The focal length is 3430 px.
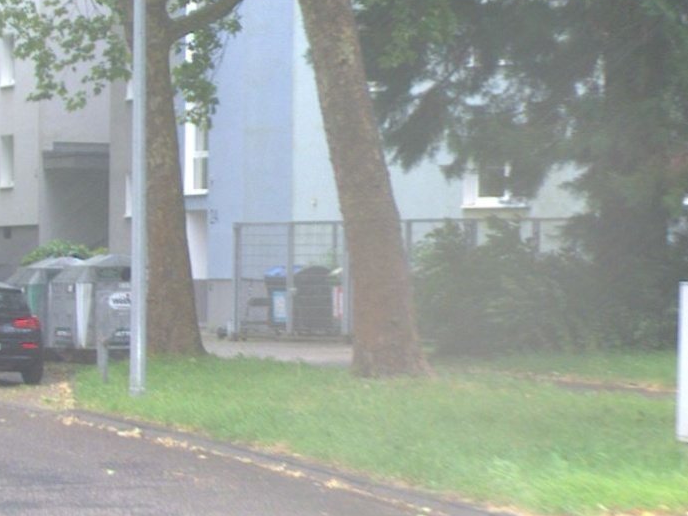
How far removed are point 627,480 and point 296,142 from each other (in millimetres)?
51647

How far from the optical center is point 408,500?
2266 centimetres

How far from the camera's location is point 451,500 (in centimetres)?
2202

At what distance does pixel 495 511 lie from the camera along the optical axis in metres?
21.0

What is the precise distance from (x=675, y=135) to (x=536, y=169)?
8.23 metres

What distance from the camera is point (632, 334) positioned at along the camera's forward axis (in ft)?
160

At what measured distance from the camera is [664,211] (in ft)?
158

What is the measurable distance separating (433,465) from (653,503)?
3.57 m

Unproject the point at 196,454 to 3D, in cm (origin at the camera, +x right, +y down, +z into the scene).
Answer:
(-117, 156, 2727)

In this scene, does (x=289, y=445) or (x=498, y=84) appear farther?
(x=498, y=84)

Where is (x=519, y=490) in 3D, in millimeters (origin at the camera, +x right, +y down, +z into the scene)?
(1076, 1411, 20977)

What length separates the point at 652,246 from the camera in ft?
168

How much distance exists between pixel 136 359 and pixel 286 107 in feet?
101

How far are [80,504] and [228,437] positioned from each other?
725cm

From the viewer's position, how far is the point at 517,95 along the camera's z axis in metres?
55.2

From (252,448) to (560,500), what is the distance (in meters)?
8.08

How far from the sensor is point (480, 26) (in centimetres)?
4506

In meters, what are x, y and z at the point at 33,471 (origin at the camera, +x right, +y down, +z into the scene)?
(-2.29, 1.56, 25.22)

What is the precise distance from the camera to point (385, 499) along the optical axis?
2236cm
